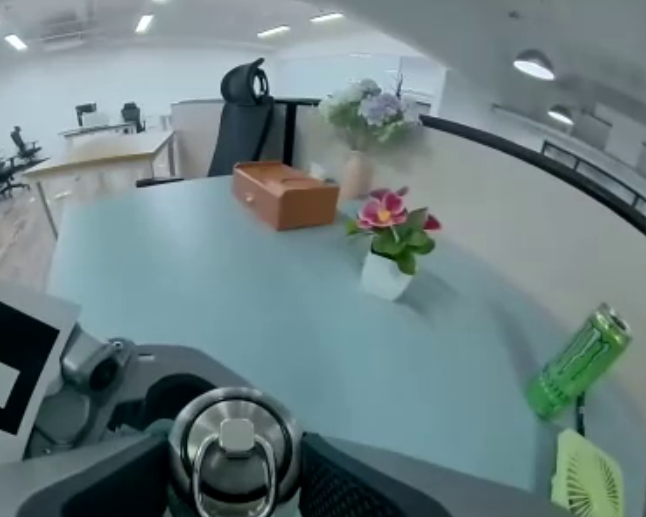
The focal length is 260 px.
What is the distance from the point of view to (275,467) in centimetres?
8.4

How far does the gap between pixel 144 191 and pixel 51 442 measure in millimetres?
765

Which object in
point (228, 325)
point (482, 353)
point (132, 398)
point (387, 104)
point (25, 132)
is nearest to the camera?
point (132, 398)

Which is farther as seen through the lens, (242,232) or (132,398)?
(242,232)

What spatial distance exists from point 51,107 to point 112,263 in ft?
17.63

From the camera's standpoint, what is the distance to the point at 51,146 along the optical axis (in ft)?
9.46

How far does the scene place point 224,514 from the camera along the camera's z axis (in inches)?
2.73

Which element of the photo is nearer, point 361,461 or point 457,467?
point 361,461

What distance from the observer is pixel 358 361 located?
0.966ft

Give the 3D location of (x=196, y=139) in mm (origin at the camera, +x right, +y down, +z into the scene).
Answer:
(-865, -915, 1747)

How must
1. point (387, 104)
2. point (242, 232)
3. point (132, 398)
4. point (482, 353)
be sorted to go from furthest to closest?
point (387, 104)
point (242, 232)
point (482, 353)
point (132, 398)

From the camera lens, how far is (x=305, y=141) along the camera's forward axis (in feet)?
3.17

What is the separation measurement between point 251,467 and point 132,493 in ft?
0.15

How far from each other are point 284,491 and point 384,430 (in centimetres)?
17.8

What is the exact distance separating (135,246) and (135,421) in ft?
1.31

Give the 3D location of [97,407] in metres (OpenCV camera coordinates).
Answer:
(-0.105, 0.070, 0.081)

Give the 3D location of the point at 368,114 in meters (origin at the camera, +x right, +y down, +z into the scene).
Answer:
(0.123, -0.348, 0.646)

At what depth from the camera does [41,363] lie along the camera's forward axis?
0.06m

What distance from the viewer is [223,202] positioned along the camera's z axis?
25.03 inches

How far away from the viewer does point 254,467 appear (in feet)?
0.27

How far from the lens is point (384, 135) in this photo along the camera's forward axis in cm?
67.5

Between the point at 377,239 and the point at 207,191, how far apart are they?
1.757 feet

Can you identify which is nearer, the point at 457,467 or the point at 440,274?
the point at 457,467
